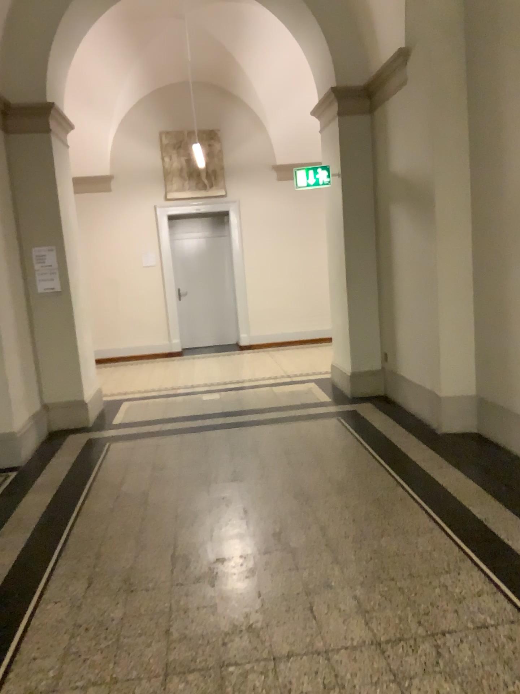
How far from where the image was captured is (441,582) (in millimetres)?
2545

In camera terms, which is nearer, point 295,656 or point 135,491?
point 295,656

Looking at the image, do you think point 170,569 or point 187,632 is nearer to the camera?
point 187,632

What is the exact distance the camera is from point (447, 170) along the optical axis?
432 centimetres

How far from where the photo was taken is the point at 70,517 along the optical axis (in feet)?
11.5

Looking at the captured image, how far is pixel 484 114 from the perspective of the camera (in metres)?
3.96

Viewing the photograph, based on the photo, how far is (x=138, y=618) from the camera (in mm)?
2463

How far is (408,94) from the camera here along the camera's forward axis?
4.64 metres

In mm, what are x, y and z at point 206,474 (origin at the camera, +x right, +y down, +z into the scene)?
(-369, 938, 4039)

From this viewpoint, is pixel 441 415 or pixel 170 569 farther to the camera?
pixel 441 415

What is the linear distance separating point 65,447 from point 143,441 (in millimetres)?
647

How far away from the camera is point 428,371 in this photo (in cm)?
473

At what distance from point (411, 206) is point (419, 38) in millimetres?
1244

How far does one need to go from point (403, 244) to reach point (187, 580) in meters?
3.31

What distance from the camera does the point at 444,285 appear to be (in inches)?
176

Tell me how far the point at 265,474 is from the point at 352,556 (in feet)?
3.99

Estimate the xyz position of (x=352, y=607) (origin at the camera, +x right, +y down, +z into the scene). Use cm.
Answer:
(39, 112, 242)

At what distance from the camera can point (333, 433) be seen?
4.71m

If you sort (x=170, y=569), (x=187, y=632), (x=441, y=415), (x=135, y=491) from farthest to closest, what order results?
(x=441, y=415) > (x=135, y=491) > (x=170, y=569) > (x=187, y=632)

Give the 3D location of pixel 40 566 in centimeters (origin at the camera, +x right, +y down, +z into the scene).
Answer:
(-111, 116, 296)

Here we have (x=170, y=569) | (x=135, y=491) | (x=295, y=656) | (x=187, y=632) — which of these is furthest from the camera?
(x=135, y=491)

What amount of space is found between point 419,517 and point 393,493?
1.13ft

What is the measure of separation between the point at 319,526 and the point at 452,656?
1128 mm
